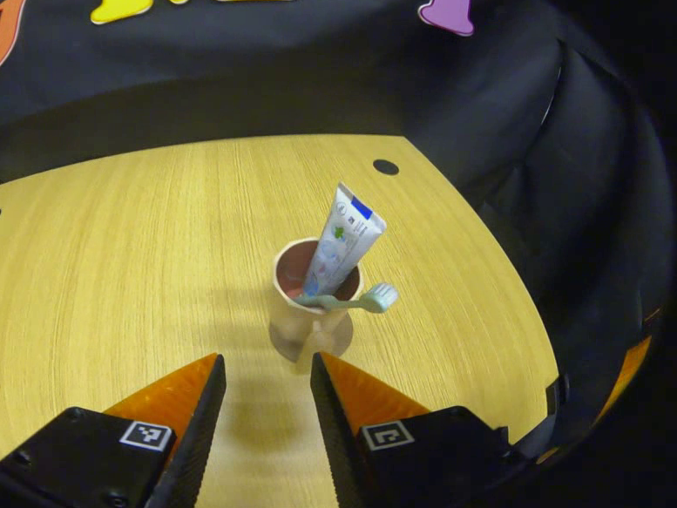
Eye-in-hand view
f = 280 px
1. Which one is closer up, the spot at pixel [122, 436] or the spot at pixel [76, 124]? Answer in a sentence.
Between the spot at pixel [122, 436] and the spot at pixel [76, 124], the one closer to the camera is the spot at pixel [122, 436].
2. Distance of the spot at pixel [466, 255] from the lens? (in centimeters) Answer in a sentence.
Measured from the camera, the spot at pixel [466, 255] is 35.3 cm away.
3. What's the depth to the spot at pixel [376, 50]? (in centimeters) Answer in a sentence.
The distance from the camera to the spot at pixel [376, 50] is 31.0 cm.
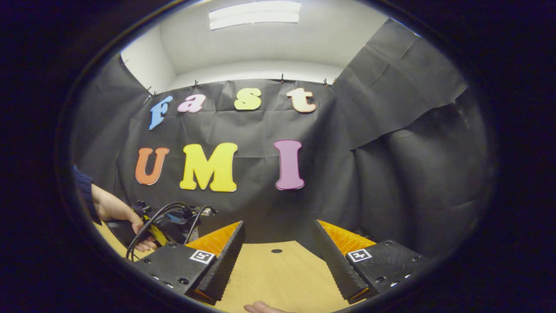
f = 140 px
4. Which one is closer up, the spot at pixel [366, 169] or the spot at pixel [247, 118]? Answer in a sentence.
Between the spot at pixel [366, 169] and the spot at pixel [247, 118], the one closer to the camera is the spot at pixel [366, 169].
5. Distance of the spot at pixel [276, 206] from the lens? (in centimeters) Answer in a sentence.
Measured from the camera, the spot at pixel [276, 206] is 67.8 cm away.
6. What's the depth to the spot at pixel [278, 178]? (in centimeters) Answer in a sentence.
The distance from the camera to the spot at pixel [278, 178] is 72.1 cm.
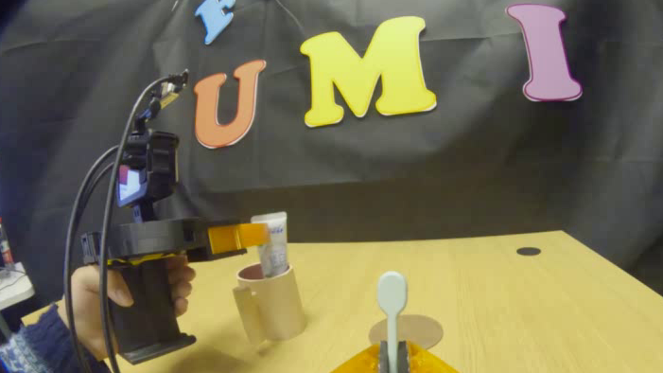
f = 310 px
7. Which one is closer up, the spot at pixel [514, 337] or the spot at pixel [363, 71]? Answer in a sentence.
Between the spot at pixel [514, 337] and the spot at pixel [363, 71], the one closer to the camera is the spot at pixel [514, 337].
8. Distance of the spot at pixel [286, 186] from the lens? (in centimeters) Answer in a sentence.
Measured from the camera, the spot at pixel [286, 186] is 81.8 cm away.
9. What's the depth to the spot at pixel [584, 18]? (in centimeters) Answer in a sentence.
The distance from the camera to the spot at pixel [584, 18] is 46.0 cm.
